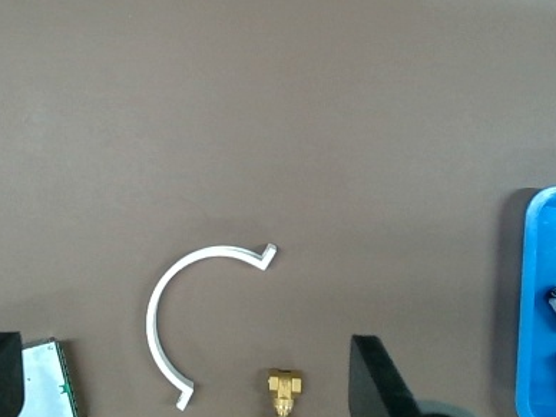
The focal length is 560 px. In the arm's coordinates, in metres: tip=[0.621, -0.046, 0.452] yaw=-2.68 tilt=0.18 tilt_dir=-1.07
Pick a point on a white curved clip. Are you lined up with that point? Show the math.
White curved clip: at (255, 260)
Spot straight below the gripper: (216, 251)
Offset right in the image ≈ 0.041 m
Offset up in the image ≈ -0.009 m
Image right, in the arm's axes = (cos(yaw), sin(yaw)) = (cos(-2.68), sin(-2.68)) = (-0.895, -0.445)
Image up, in the arm's axes = (-sin(yaw), cos(yaw)) = (0.445, -0.895)
Move = offset right × image right + offset up × image up = 0.041 × (-0.895, -0.445) + (-0.009) × (0.445, -0.895) = (-0.041, -0.010) m
Goal = tip + move = (0.621, -0.046) + (-0.041, -0.010) = (0.580, -0.056) m
Distance to move = √((-0.041)² + (-0.010)²) = 0.042 m
Lined up (within 0.02 m)? 0.042 ≥ 0.02, so no
